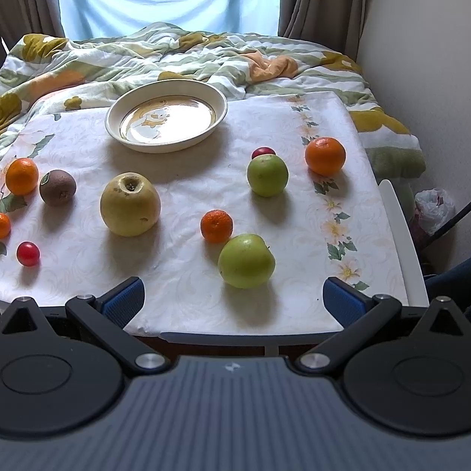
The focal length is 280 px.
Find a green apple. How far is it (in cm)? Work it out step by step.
Pixel: (130, 201)
Edges: (113, 178), (145, 231)
Size in pixels = √((145 − 113)² + (231 − 178)²) = 62 px
Real size ≈ 6.7 cm
Depth = focal length × real size ÷ size in pixels = 280 × 6.7 ÷ 62 = 30.3 cm
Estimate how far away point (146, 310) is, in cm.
25.8
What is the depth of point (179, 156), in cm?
39.0
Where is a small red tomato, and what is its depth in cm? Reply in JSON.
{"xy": [28, 252], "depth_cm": 26.6}
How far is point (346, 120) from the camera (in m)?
0.445
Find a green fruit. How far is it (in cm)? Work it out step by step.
Pixel: (247, 264)
Edges: (231, 238), (258, 285)
Size in pixels = √((258 − 231)² + (285 − 238)²) = 54 px
Real size ≈ 5.1 cm
Depth = focal length × real size ÷ size in pixels = 280 × 5.1 ÷ 54 = 26.4 cm
